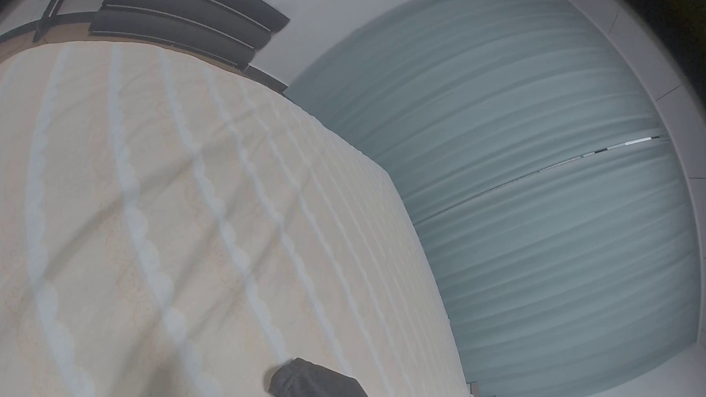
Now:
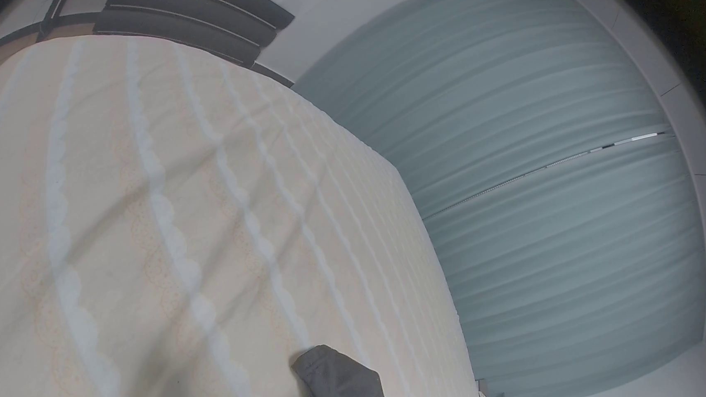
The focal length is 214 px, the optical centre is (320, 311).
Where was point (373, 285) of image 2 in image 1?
[357, 292]
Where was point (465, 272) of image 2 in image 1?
[457, 275]
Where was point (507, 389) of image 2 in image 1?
[500, 392]
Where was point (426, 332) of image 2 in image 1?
[414, 338]
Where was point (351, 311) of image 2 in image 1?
[332, 320]
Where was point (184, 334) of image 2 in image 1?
[156, 347]
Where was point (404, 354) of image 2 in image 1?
[389, 361]
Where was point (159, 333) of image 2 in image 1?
[133, 347]
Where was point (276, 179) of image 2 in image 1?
[256, 187]
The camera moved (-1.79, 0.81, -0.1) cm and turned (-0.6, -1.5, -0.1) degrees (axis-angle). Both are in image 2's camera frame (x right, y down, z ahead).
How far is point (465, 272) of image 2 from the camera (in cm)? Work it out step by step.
In image 1: (457, 275)
Lens distortion: too large to triangulate
Estimated depth ≈ 125.5 cm
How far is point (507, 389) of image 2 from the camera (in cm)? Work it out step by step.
In image 1: (500, 392)
Lens distortion: too large to triangulate
Estimated depth ≈ 135.8 cm
